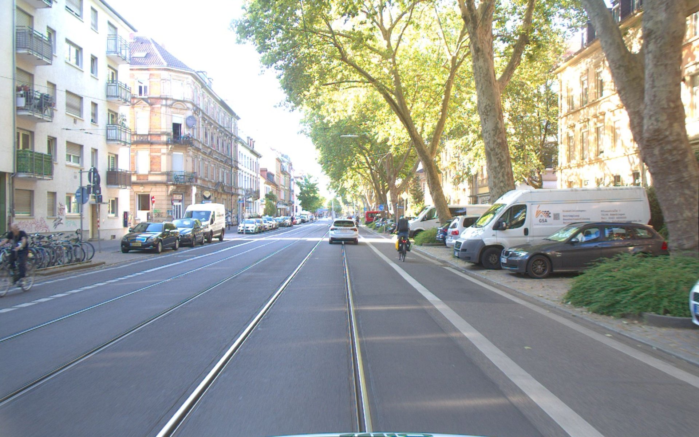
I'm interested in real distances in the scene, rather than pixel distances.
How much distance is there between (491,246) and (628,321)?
31.5 feet

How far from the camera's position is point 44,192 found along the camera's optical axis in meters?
29.8

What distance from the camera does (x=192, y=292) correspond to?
12199 mm

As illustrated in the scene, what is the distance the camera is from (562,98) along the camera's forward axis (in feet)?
148

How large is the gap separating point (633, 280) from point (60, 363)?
333 inches

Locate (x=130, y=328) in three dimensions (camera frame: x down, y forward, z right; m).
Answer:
(1.54, 8.37, -3.20)

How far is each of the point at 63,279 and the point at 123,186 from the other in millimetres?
22426

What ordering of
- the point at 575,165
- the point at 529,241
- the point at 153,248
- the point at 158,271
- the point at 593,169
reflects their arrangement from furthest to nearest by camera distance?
the point at 575,165 → the point at 593,169 → the point at 153,248 → the point at 158,271 → the point at 529,241

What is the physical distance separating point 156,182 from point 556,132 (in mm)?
37409

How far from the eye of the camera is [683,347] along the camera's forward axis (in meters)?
7.37

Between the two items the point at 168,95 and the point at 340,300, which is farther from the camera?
the point at 168,95

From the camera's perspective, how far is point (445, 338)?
25.0ft

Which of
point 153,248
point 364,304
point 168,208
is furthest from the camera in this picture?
point 168,208

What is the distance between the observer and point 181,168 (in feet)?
190

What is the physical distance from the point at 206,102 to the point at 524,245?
56.4m

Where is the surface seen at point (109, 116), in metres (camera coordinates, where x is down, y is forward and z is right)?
(-6.17, 38.76, -16.19)

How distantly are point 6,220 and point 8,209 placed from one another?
1.62 feet

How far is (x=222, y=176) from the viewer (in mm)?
74809

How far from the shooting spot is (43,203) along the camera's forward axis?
1171 inches

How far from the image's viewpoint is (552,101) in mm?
48172

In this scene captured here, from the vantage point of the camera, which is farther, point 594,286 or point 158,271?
point 158,271

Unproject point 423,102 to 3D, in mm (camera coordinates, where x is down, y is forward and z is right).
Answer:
(-7072, 38900, 4514)

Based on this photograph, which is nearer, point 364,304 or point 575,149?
point 364,304
